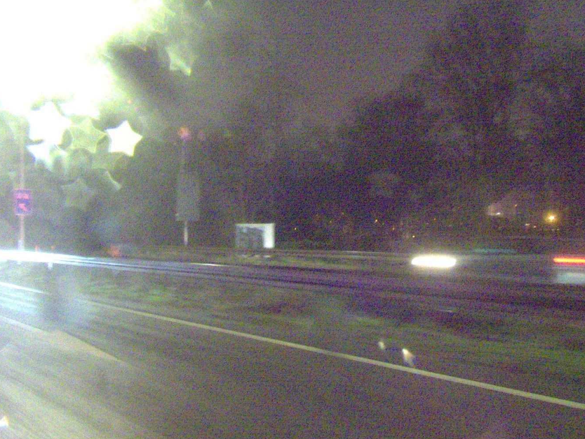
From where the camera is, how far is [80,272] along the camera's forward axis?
43.0ft

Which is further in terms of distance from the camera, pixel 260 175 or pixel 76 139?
pixel 76 139

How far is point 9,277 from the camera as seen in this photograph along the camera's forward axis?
43.3 ft

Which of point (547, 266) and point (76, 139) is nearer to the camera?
point (547, 266)

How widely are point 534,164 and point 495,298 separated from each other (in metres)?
19.0

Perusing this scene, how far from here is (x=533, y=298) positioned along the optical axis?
210 inches

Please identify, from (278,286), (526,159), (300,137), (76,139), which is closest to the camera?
(278,286)

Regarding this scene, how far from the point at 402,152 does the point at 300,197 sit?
805 centimetres

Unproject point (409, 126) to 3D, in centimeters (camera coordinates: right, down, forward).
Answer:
(918, -717, 3578)

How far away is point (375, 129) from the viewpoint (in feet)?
110

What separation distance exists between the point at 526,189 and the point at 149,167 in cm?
2692

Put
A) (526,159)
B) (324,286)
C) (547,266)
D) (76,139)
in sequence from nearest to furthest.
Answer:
(324,286) < (547,266) < (526,159) < (76,139)

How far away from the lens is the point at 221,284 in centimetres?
858

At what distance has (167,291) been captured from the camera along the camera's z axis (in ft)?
31.3

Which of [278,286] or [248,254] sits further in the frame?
[248,254]

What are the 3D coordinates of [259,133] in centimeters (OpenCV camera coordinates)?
(-202, -504, 2654)

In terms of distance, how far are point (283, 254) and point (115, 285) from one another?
429 inches

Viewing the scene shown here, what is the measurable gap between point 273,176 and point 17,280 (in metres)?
20.9

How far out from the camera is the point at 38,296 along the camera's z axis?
9.40 meters

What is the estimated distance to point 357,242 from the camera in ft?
74.4

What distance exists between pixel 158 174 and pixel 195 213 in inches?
399

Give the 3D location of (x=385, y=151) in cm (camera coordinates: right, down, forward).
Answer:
(702, -501, 3432)

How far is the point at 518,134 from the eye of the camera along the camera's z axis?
21209 mm
